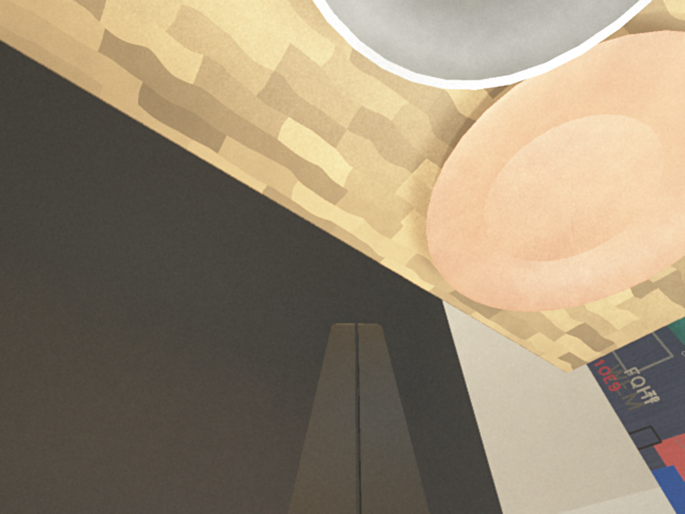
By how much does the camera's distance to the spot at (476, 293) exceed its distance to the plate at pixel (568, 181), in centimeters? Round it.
The extra depth of the spot at (476, 293) over the plate at pixel (568, 181) is 5 cm.
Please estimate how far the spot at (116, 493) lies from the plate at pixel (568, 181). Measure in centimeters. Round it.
A straight line from the spot at (116, 493) to the plate at pixel (568, 181) would be 32 cm long.
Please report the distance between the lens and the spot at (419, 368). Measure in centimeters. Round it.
The spot at (419, 368) is at a depth of 42 cm.
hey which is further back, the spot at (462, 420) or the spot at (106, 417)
When the spot at (462, 420) and the spot at (106, 417) are compared by camera distance, the farther is the spot at (462, 420).
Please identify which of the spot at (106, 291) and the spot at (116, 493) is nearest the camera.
Looking at the spot at (106, 291) and the spot at (116, 493), what sits nearer the lens is the spot at (116, 493).
